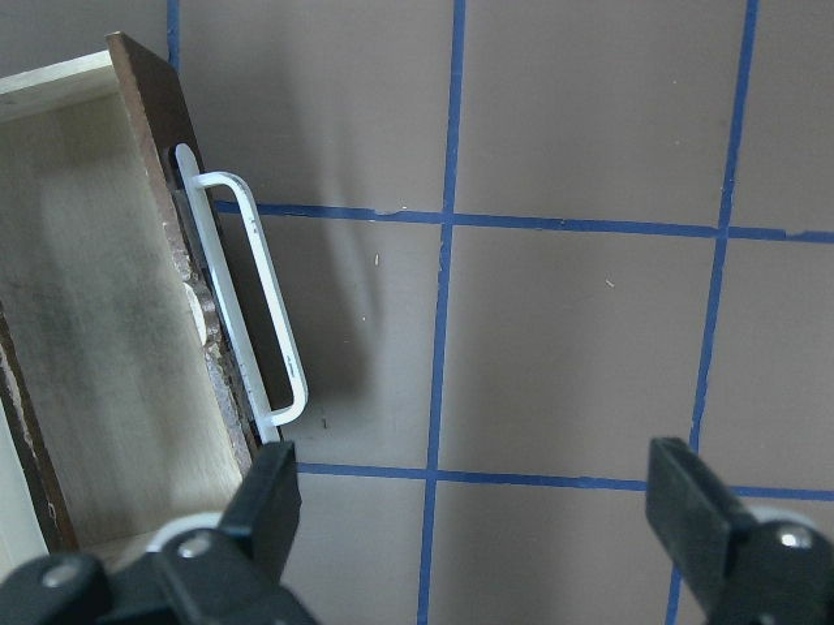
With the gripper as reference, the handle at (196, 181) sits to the left.
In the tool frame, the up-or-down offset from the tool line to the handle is 0.071 m up.
